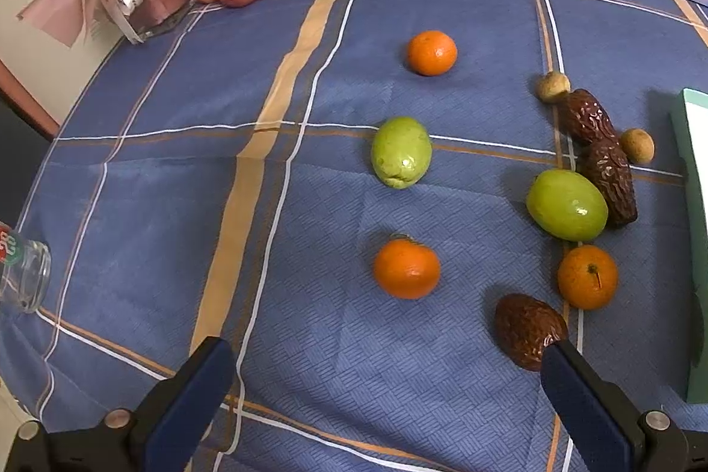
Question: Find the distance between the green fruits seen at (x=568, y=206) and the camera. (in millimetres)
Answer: 185

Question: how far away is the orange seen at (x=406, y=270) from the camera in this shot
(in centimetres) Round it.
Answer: 19

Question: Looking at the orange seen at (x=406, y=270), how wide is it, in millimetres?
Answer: 37

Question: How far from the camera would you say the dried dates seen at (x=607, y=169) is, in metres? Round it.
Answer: 0.19

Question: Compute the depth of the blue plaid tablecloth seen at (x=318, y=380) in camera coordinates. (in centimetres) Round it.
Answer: 20

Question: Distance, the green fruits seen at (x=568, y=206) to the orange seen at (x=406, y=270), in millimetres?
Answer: 95

